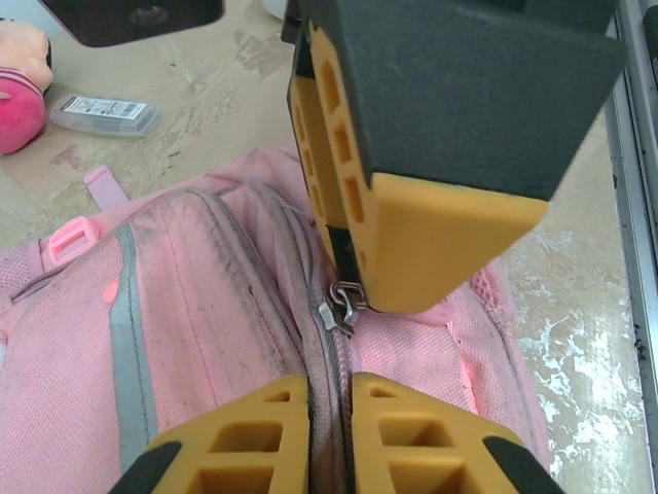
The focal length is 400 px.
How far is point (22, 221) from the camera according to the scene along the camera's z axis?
1.257ft

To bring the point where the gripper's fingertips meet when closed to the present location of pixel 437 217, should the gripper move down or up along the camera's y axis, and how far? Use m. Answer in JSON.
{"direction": "up", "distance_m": 0.040}

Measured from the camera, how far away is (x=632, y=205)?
0.28 metres

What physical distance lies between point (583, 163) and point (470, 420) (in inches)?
12.07

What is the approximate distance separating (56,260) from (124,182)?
148 mm

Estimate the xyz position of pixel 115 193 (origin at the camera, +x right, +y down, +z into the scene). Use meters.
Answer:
(-0.199, -0.050, 0.380)

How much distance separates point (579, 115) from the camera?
0.07 m

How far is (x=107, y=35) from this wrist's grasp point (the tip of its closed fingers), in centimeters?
10.9

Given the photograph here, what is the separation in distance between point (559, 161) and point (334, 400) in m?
0.06

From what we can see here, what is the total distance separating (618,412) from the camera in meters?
0.21

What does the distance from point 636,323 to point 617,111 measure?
0.619 feet

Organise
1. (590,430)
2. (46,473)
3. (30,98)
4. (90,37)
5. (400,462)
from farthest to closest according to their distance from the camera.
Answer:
(30,98), (590,430), (46,473), (90,37), (400,462)

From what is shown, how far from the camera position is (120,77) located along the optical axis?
1.638 ft

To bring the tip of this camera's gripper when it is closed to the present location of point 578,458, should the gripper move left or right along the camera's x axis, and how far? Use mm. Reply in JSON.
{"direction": "right", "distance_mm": 128}

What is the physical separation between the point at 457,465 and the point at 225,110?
16.58 inches

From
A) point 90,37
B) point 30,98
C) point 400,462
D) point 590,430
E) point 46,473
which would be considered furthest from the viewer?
point 30,98

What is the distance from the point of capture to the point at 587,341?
0.770 feet

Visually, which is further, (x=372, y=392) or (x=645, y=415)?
(x=645, y=415)

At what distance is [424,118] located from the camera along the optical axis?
2.65 inches

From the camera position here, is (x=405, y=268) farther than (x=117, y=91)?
No

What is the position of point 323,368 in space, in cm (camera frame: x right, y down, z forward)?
(0.0, 2.6, 8.8)

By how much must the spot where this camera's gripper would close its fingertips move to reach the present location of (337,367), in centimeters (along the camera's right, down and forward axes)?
(0.1, -0.8, -0.5)

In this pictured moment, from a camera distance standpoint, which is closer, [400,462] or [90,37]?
[400,462]

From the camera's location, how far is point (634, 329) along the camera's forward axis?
0.23 metres

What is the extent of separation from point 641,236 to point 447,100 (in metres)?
0.28

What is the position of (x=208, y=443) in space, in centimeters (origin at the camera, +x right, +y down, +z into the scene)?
(-1.9, 3.1, 6.3)

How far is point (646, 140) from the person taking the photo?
30.4cm
